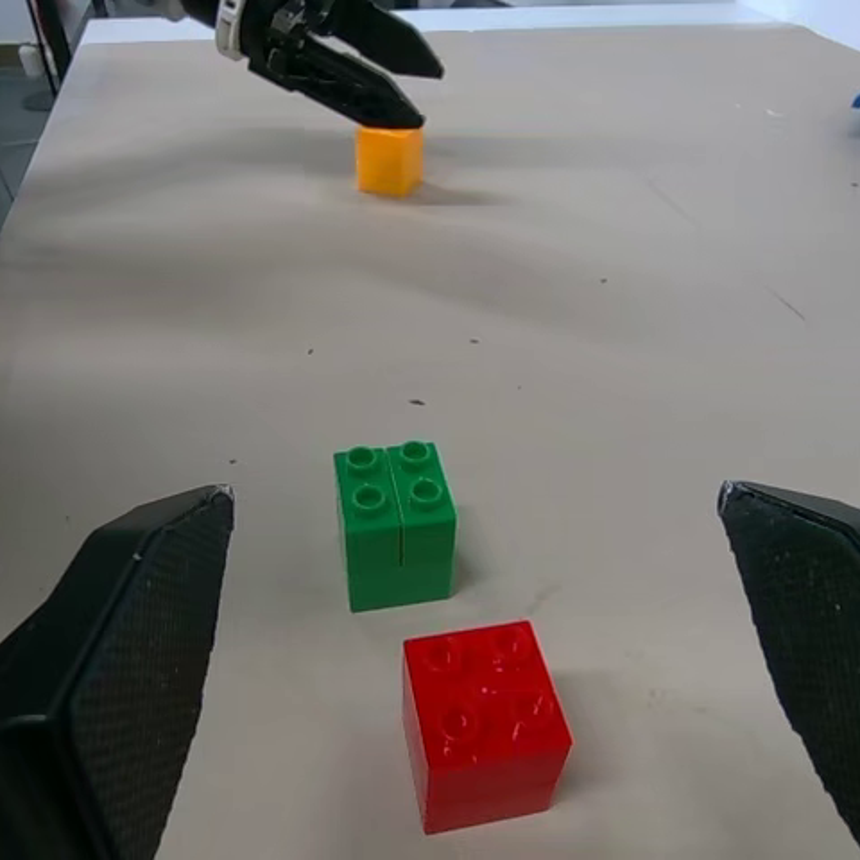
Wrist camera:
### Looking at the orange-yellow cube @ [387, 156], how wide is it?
~3.9 cm.

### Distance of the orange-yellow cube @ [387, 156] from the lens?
~40.3 cm.

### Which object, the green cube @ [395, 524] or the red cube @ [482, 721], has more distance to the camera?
The green cube.

